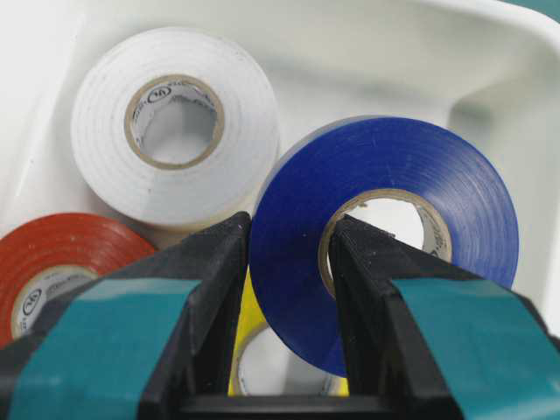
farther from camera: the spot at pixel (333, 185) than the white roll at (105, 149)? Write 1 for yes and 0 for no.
0

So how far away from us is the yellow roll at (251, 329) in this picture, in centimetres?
It's 18.9 centimetres away.

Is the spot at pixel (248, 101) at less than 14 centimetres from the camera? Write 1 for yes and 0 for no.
0

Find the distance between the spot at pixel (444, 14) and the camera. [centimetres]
19.5 centimetres or so.

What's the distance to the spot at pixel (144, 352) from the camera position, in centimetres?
It's 7.8 centimetres away.

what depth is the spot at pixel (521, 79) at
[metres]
It's roughly 0.207 metres from the lens.

